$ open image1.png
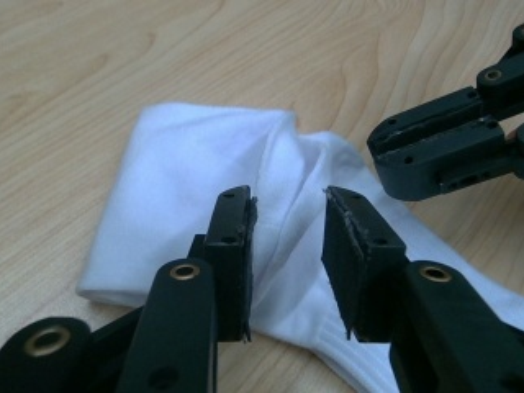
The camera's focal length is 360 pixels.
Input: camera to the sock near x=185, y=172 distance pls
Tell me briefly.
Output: 11.4 centimeters from the camera.
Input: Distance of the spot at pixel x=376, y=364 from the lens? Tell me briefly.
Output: I'd say 11.0 centimeters.
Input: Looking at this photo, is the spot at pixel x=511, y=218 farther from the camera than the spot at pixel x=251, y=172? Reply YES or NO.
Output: YES
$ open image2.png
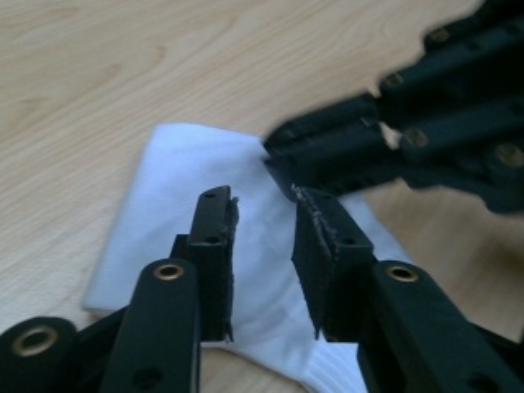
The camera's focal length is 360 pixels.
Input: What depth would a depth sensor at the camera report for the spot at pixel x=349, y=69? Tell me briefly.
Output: That's 25.1 centimeters.
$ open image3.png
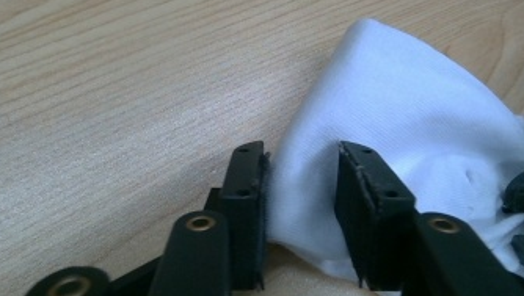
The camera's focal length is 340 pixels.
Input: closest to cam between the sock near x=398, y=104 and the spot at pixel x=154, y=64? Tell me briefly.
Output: That would be the sock near x=398, y=104.
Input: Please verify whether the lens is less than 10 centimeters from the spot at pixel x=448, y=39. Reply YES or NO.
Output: NO
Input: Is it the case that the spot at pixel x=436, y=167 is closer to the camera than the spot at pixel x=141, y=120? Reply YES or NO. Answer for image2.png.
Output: YES
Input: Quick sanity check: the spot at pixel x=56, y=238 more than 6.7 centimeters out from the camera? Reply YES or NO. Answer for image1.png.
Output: YES
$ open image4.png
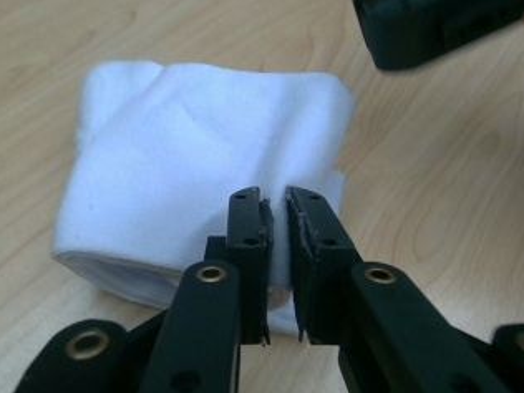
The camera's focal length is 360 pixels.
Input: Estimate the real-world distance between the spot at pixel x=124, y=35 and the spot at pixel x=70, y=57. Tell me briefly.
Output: About 3.7 centimeters, straight-line.
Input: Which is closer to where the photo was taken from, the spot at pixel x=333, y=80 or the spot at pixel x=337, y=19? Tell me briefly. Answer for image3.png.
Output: The spot at pixel x=333, y=80 is the nearer one.
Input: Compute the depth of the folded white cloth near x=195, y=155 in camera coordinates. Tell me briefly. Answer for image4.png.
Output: Looks like 10.6 centimeters.
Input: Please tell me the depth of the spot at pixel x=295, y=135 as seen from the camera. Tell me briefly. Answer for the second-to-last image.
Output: Around 9.4 centimeters.
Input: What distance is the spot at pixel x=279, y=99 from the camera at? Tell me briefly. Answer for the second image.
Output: I'd say 21.6 centimeters.
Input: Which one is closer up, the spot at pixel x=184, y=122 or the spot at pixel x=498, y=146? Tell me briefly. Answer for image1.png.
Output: Closer: the spot at pixel x=498, y=146
